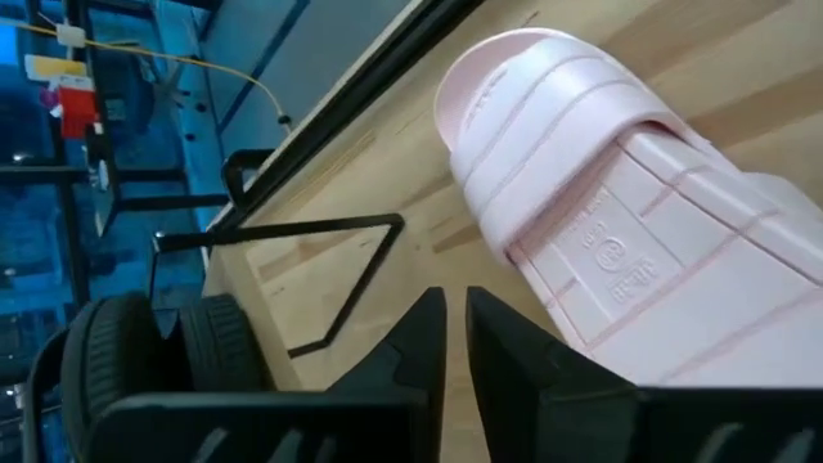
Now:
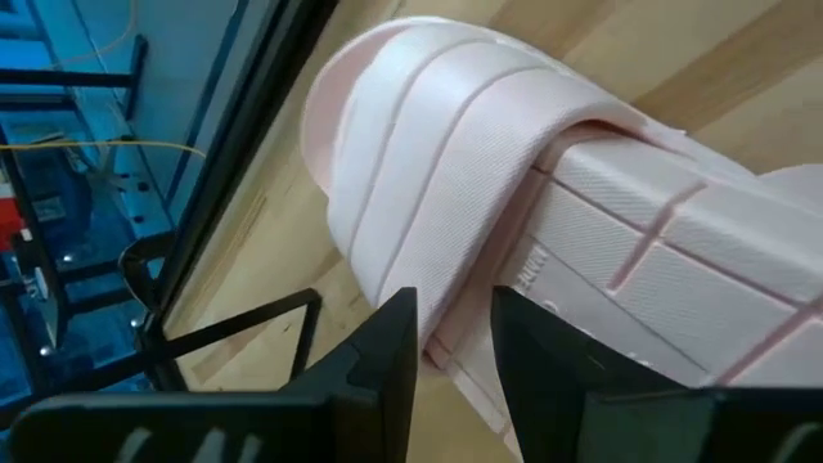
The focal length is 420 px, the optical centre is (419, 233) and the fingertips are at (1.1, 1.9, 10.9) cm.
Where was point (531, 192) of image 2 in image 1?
[607, 156]
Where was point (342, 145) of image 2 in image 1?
[474, 111]
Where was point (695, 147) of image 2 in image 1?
[711, 150]
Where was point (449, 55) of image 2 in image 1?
[572, 64]
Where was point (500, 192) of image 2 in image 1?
[586, 154]
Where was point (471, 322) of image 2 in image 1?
[548, 232]
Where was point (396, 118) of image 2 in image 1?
[526, 99]
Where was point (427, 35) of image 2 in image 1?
[560, 46]
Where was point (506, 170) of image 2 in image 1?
[593, 142]
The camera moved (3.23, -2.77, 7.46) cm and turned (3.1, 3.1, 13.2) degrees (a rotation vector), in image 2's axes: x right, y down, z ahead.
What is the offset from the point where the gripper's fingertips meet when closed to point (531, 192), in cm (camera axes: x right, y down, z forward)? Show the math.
Same point in image 1: (607, 156)
Lens distortion: small
With the camera's turn undone = (607, 156) rotated by (-3.1, -3.1, -13.2) degrees = (560, 144)
Shift in y = 144 - 192 = -48 px
Pixels from centre = 144 - 233 = -89 px
Depth = (focal length * move down - pixels from centre * move ahead) / shift = (420 * (-2.77) - (-89) * 7.46) / (-48) = (-1163.4 - (-663.94)) / (-48) = -499.46 / (-48) = 10.4 cm
Right of the camera = (x - centre x) * depth / focal length = (531 - 419) * 10.4 / 420 = 2.8 cm
Down from the camera = (y - centre y) * depth / focal length = (192 - 233) * 10.4 / 420 = -1.0 cm
From the fingertips = (right, down, depth) - fingertips = (2.8, -1.0, 10.4) - (1.1, 1.9, 10.9) = (1.7, -2.9, -0.5) cm
If I closed now, would that point be between the fingertips? no
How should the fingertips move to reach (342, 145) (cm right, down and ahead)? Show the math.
Same point in image 1: (474, 111)
Lens distortion: small
With the camera's turn undone = (474, 111) rotated by (-3.1, -3.1, -13.2) degrees = (424, 129)
Shift in x = 424 - 342 = 82 px
Pixels from centre = 424 - 419 = 5 px
Depth = (focal length * move right - pixels from centre * move ahead) / shift = (420 * 3.23 - 5 * 7.46) / 82 = (1356.6 - 37.3) / 82 = 1319.3 / 82 = 16.1 cm
Right of the camera = (x - centre x) * depth / focal length = (342 - 419) * 16.1 / 420 = -3.0 cm
Down from the camera = (y - centre y) * depth / focal length = (145 - 233) * 16.1 / 420 = -3.4 cm
From the fingertips = (right, down, depth) - fingertips = (-3.0, -3.4, 16.1) - (1.1, 1.9, 10.9) = (-4.1, -5.3, 5.2) cm
If I closed now, would that point be between the fingertips? no
